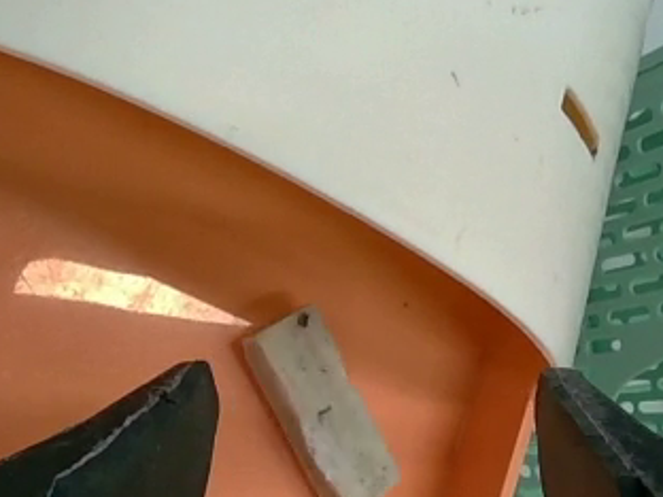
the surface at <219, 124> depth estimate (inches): 5.9
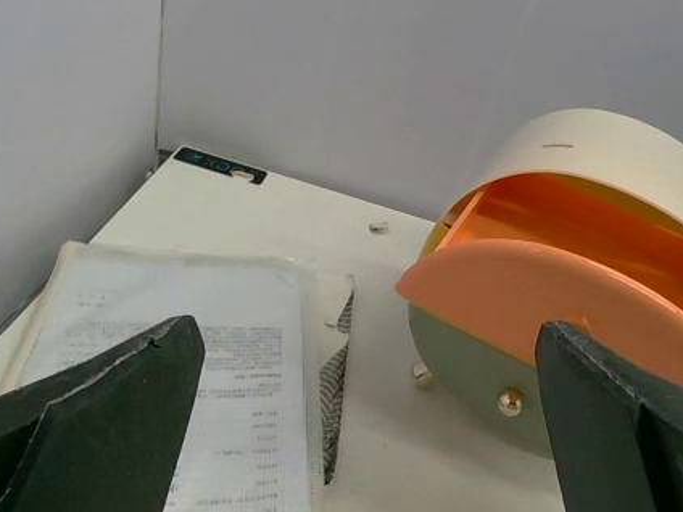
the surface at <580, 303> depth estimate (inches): 13.4
